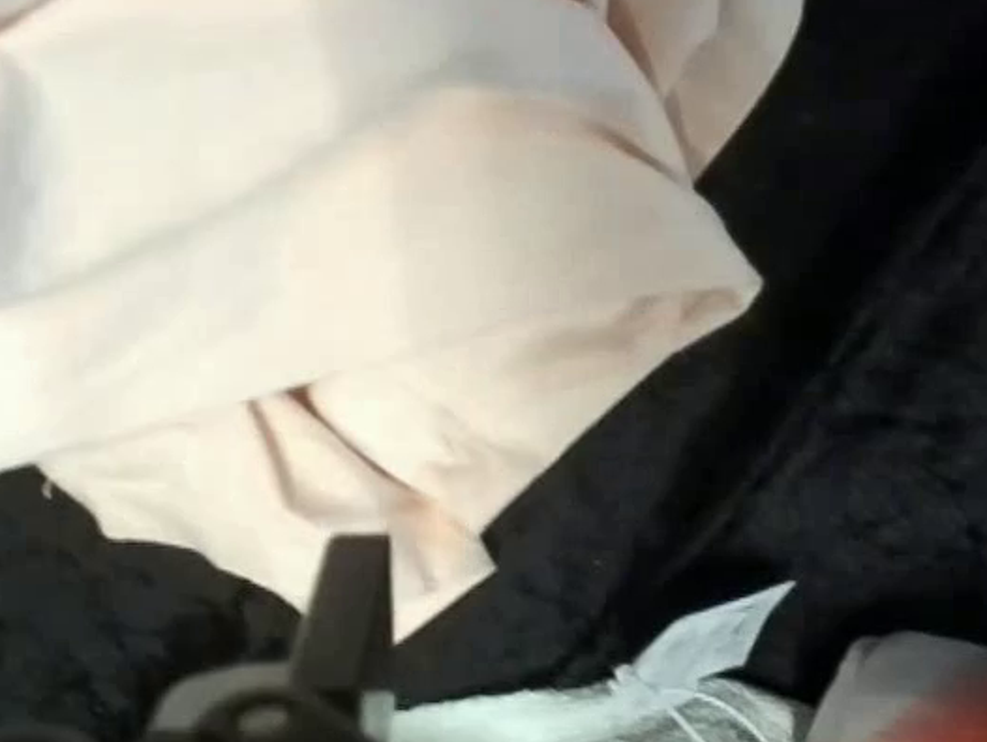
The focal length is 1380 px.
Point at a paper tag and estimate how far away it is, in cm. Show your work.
Pixel: (702, 645)
Endpoints: (635, 674), (768, 617)
Apparent span = √((768 - 635)² + (674 - 617)²) = 145 px
Real span ≈ 3.7 cm
Depth = focal length · real span / apparent span = 1380 · 3.7 / 145 = 35.2 cm
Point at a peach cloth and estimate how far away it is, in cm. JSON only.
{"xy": [177, 44], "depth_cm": 23.9}
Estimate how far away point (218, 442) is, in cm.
30.0
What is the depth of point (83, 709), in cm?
36.7
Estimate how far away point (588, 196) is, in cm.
27.4
